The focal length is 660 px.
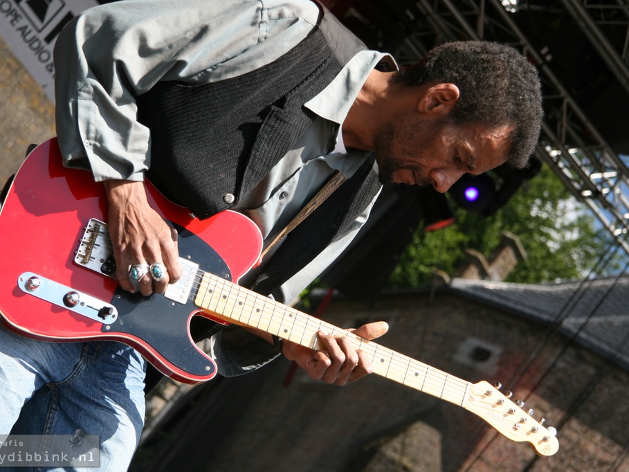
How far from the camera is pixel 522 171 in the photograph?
23.2 ft

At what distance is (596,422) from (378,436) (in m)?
4.49

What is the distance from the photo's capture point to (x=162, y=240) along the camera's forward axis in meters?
2.11

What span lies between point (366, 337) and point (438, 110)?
3.03 feet

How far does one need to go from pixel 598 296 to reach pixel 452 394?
16.1m

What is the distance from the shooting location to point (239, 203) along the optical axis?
239 centimetres

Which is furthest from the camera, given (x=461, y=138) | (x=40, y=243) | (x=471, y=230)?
(x=471, y=230)

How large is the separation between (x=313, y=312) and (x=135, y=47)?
57.6ft

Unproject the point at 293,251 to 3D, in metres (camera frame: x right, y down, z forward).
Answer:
(-0.09, 0.06, 2.64)

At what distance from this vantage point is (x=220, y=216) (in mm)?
2333

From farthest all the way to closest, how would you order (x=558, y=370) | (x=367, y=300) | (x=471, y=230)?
(x=471, y=230) > (x=558, y=370) > (x=367, y=300)

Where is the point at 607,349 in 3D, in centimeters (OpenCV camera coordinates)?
(607, 235, 1377)

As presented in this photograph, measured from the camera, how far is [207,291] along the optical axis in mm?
2284

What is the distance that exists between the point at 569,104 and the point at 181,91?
518 cm

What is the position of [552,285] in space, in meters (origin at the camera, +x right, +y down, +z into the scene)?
(6.51, 1.35, 18.12)

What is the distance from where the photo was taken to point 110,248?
2.09 m

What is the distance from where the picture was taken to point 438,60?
8.01 ft

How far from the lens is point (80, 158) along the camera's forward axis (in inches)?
78.5

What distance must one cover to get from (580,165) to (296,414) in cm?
1159

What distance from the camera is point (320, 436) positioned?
15.6 m

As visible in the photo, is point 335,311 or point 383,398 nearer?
point 383,398

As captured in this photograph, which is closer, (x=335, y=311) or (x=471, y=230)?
(x=335, y=311)
